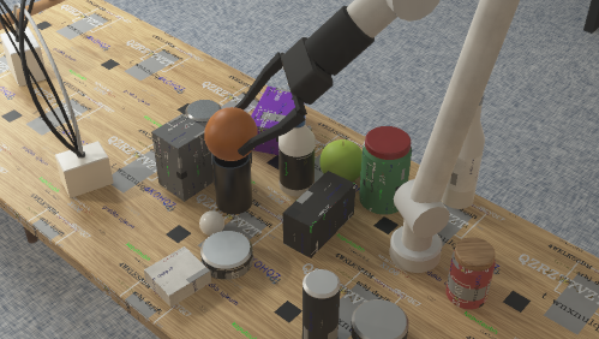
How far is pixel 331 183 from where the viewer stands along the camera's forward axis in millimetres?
1375

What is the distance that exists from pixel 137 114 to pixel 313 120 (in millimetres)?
362

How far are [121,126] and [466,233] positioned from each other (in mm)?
709

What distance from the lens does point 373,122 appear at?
265.2 centimetres

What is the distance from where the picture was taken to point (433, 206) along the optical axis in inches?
48.69

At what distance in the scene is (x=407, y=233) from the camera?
129.6cm

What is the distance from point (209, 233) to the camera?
53.61 inches

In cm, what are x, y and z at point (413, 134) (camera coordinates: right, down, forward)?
(36.8, -11.4, 260.4)

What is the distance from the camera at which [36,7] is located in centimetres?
230.3

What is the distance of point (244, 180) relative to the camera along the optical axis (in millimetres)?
1382

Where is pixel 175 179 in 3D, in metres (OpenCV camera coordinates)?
(-0.220, 0.018, 1.426)

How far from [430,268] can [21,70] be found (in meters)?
0.962

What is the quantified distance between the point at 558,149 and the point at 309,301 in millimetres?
1650

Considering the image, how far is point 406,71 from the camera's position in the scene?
2.876 metres

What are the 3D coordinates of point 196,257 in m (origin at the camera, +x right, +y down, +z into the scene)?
(-0.167, 0.143, 1.305)

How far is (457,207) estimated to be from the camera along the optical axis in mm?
1433
